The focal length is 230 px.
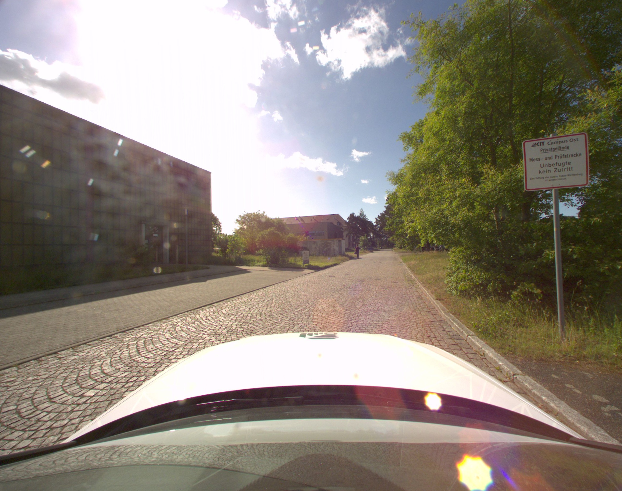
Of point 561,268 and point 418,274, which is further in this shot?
point 418,274

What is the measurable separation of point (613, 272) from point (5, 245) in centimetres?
2350

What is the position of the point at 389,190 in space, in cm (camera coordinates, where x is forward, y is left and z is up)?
(728, -231, 167)

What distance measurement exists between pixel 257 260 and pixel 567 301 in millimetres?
20165

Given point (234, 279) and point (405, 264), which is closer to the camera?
point (234, 279)

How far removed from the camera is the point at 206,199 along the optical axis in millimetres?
26369

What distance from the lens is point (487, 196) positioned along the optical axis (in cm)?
529

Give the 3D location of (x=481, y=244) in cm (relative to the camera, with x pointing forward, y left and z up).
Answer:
(635, -453, 0)

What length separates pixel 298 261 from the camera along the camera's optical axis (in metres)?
20.2

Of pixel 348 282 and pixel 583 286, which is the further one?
pixel 348 282

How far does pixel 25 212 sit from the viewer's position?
13220 millimetres

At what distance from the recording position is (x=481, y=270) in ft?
18.0

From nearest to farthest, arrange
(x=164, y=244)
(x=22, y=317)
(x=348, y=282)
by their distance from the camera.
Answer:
(x=22, y=317)
(x=348, y=282)
(x=164, y=244)

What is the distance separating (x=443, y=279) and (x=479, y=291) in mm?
2468

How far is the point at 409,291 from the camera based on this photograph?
7809 millimetres

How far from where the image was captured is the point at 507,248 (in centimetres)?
559

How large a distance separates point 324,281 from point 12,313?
8.78 meters

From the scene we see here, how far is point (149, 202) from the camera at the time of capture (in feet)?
65.8

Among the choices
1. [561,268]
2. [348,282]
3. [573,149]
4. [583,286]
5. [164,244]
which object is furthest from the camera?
[164,244]

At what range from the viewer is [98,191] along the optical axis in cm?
1657

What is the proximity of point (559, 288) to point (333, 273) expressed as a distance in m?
9.78

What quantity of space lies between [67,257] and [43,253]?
3.66ft

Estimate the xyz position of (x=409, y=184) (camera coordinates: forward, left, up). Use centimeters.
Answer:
(802, -326, 201)
